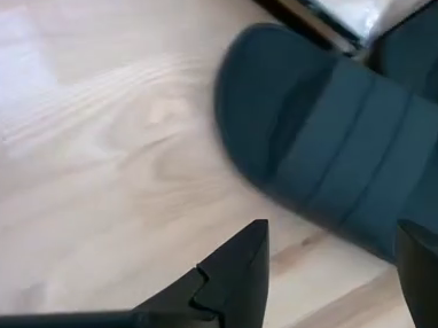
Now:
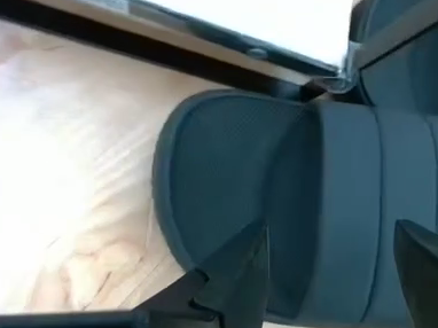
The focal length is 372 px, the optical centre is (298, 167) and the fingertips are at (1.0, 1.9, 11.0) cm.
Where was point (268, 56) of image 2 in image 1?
[319, 14]
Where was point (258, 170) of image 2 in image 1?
[284, 88]
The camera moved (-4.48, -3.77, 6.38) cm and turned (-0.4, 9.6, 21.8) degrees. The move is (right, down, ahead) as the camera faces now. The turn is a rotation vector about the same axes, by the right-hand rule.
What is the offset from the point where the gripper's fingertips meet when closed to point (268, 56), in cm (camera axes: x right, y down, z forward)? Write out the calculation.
Match in image 1: (319, 14)
Lens distortion: small
With the camera's turn undone = (319, 14) rotated by (0.4, -9.6, -21.8) degrees = (198, 23)
Disparity in x = 198 - 268 = -70 px
Pixels from centre = 198 - 298 = -100 px
Depth = (focal length × move right - pixels from centre × move ahead) / disparity = (372 × (-4.48) - (-100) × 6.38) / (-70) = (-1666.56 - (-638)) / (-70) = -1028.56 / (-70) = 14.7 cm
Right of the camera = (x - centre x) × depth / focal length = (268 - 298) × 14.7 / 372 = -1.2 cm
Down from the camera = (y - centre y) × depth / focal length = (56 - 167) × 14.7 / 372 = -4.4 cm
Offset = (right, down, depth) - fingertips = (-1.2, -4.4, 14.7) - (1.0, 1.9, 11.0) = (-2.2, -6.3, 3.7) cm
Between the fingers? no
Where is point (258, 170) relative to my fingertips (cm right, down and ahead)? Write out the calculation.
Match in image 1: (284, 88)
Lens distortion: small
With the camera's turn undone = (284, 88) rotated by (0.4, -9.6, -21.8) degrees = (192, 106)
Disparity in x = 192 - 258 = -66 px
Pixels from centre = 192 - 298 = -106 px
Depth = (focal length × move right - pixels from centre × move ahead) / disparity = (372 × (-4.48) - (-106) × 6.38) / (-66) = (-1666.56 - (-676.28)) / (-66) = -990.28 / (-66) = 15.0 cm
Right of the camera = (x - centre x) × depth / focal length = (258 - 298) × 15.0 / 372 = -1.6 cm
Down from the camera = (y - centre y) × depth / focal length = (170 - 167) × 15.0 / 372 = 0.1 cm
Offset = (right, down, depth) - fingertips = (-1.6, 0.1, 15.0) - (1.0, 1.9, 11.0) = (-2.6, -1.8, 4.0) cm
Between the fingers? no
